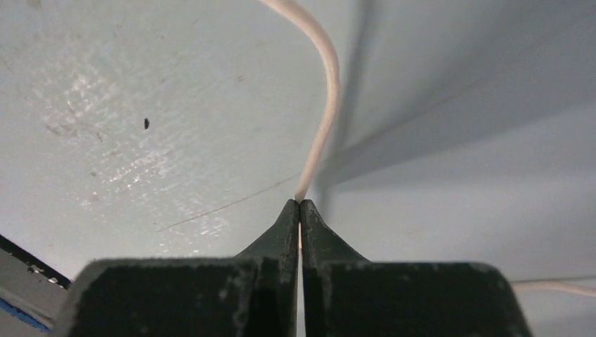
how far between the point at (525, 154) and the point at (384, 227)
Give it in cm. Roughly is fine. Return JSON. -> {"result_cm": 8}
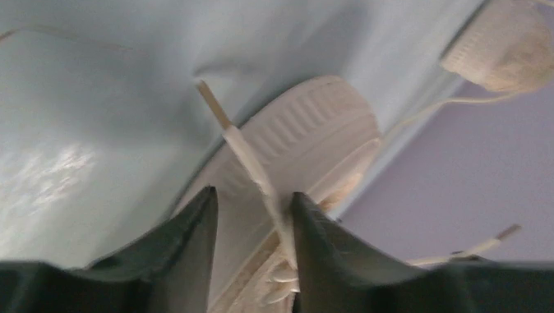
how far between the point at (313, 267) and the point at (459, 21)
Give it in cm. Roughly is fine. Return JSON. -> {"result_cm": 31}
